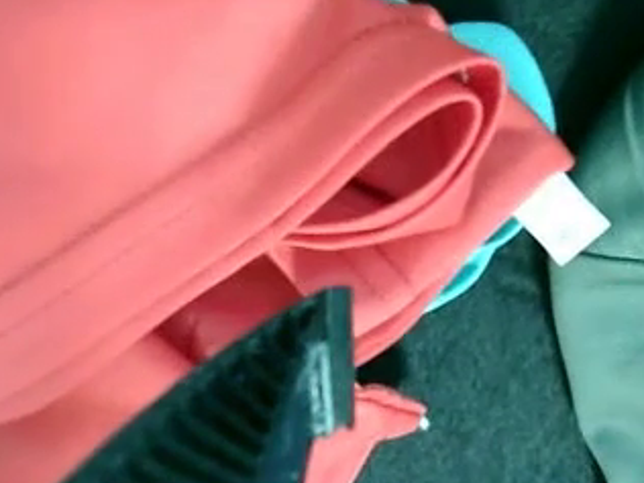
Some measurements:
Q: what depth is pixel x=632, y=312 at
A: Roughly 224 millimeters.
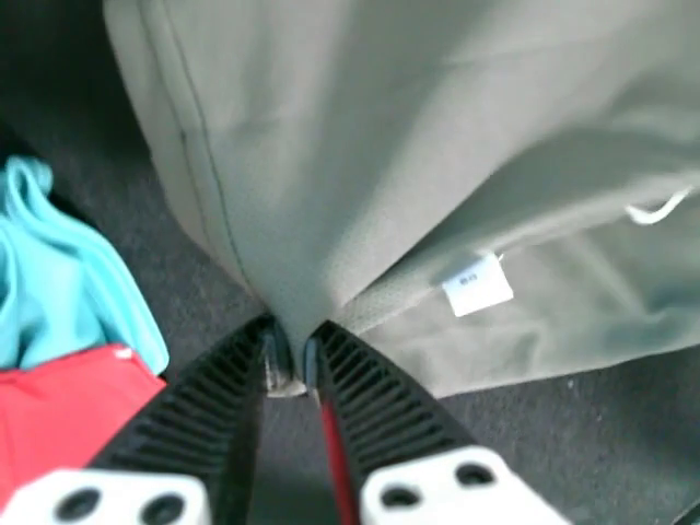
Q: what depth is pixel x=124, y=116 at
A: Roughly 167 millimeters.
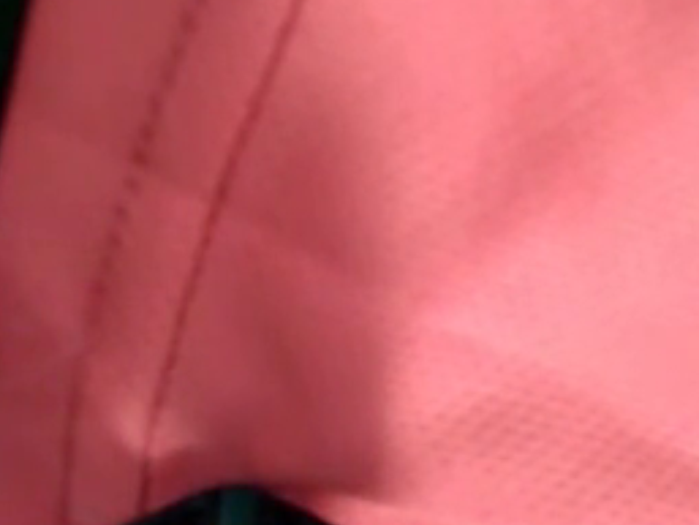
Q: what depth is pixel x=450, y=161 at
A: Roughly 117 millimeters.
